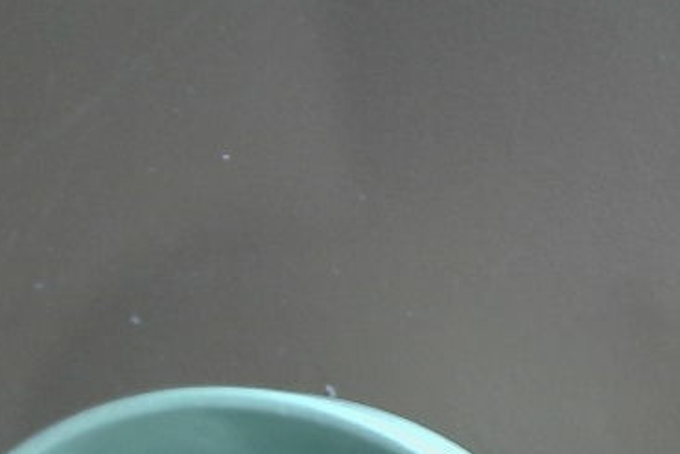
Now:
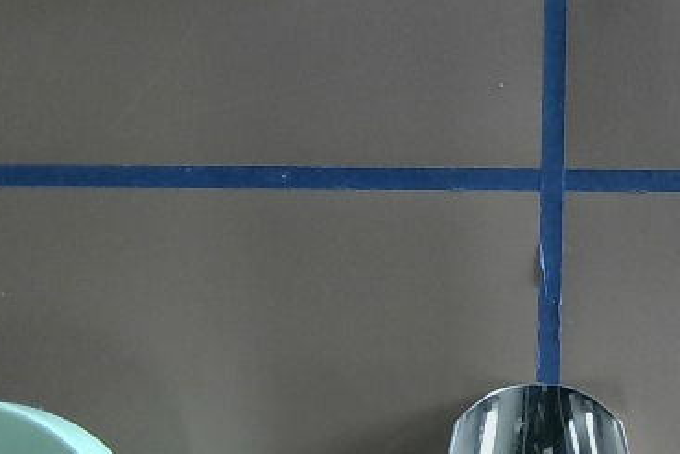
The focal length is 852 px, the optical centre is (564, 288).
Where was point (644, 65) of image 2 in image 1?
out of view
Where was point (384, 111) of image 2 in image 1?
out of view
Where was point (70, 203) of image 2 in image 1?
out of view
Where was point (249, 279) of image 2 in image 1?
out of view
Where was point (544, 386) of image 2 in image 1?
out of view
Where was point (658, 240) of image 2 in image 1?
out of view
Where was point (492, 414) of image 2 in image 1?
out of view
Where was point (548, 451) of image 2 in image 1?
out of view
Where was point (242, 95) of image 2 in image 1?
out of view
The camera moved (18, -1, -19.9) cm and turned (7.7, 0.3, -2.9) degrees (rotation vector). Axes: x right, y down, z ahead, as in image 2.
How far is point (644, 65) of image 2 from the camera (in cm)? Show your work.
Match in image 1: out of view, so can't triangulate
Depth: about 37.6 cm
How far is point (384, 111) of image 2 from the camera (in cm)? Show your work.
Match in image 1: out of view, so can't triangulate
Depth: about 37.8 cm
